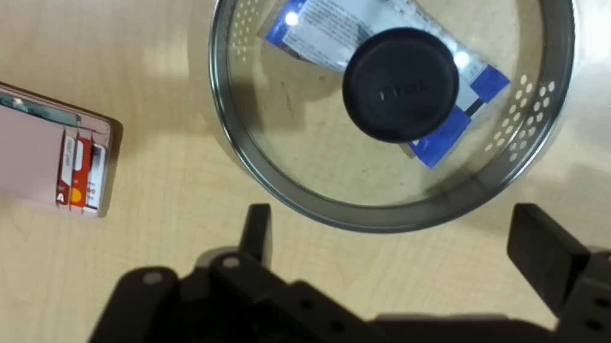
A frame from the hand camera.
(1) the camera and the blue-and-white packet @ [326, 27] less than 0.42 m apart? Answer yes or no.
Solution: yes
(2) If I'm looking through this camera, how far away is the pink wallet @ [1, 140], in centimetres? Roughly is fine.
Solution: 30 cm
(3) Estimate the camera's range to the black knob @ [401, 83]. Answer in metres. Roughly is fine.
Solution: 0.20 m
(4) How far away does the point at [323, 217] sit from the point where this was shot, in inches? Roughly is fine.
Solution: 12 in
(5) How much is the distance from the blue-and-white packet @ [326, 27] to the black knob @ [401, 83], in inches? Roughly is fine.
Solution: 3 in
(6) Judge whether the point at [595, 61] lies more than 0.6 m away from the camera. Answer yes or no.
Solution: no
